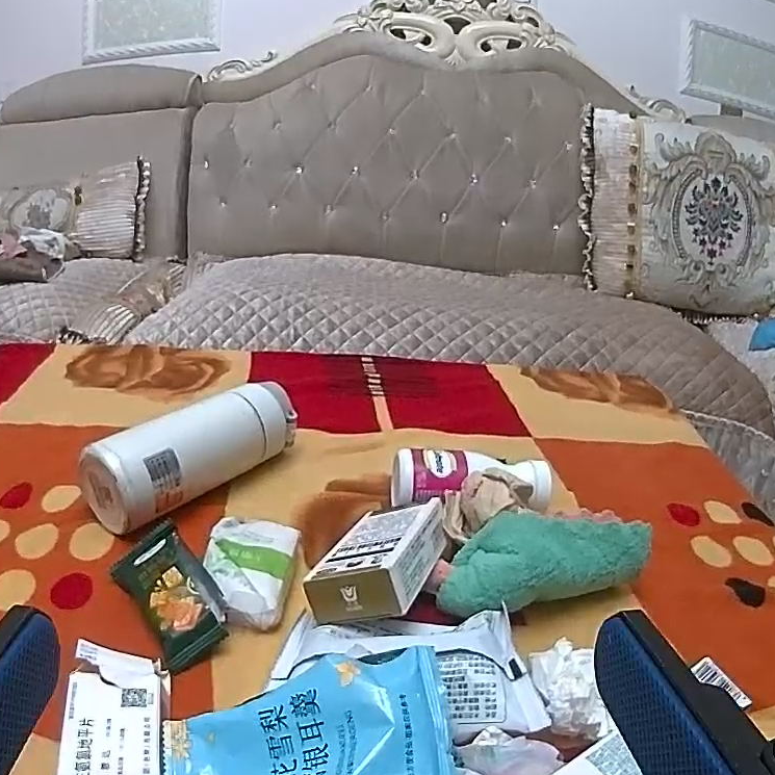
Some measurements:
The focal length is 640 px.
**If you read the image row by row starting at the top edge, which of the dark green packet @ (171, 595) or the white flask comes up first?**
the white flask

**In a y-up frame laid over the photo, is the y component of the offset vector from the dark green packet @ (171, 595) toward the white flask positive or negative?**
positive

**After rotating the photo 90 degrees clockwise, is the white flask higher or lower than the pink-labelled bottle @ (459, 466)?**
higher

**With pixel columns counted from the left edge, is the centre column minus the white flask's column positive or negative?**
positive

